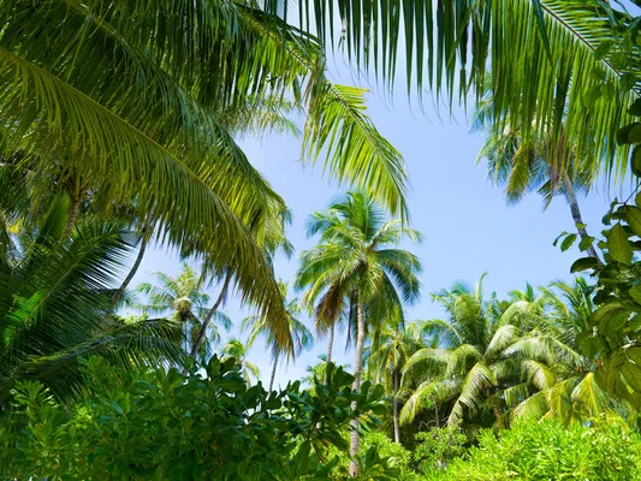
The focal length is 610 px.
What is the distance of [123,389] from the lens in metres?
2.11

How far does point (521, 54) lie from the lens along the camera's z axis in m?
1.45

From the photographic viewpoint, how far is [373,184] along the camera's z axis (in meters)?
4.84

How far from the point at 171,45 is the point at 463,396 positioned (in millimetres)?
20189

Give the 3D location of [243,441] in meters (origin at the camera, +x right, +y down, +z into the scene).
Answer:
(-0.21, 0.54, 1.62)

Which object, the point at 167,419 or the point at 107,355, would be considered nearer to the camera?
the point at 167,419

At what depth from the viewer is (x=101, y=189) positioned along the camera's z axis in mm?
4474

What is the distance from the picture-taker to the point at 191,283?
28.1 m

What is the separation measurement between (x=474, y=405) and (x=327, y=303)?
7.43 m

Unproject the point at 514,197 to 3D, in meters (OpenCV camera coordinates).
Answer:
(6.18, -1.36, 19.37)

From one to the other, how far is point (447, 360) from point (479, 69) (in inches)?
834

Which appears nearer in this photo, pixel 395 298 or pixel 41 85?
pixel 41 85

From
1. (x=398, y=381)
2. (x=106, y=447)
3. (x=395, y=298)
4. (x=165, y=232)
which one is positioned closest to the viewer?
(x=106, y=447)

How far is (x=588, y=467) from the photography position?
17.4 ft

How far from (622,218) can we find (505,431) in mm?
5971

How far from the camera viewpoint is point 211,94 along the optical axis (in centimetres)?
272

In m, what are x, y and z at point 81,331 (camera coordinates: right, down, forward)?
(-2.74, 1.04, 6.95)

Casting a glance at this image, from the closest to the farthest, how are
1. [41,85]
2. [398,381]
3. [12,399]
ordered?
[41,85] → [12,399] → [398,381]

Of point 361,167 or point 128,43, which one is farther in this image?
point 361,167

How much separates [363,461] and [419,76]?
3.38 ft

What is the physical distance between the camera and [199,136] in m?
4.02

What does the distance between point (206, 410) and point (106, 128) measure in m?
2.20

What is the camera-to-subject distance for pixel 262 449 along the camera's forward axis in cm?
161
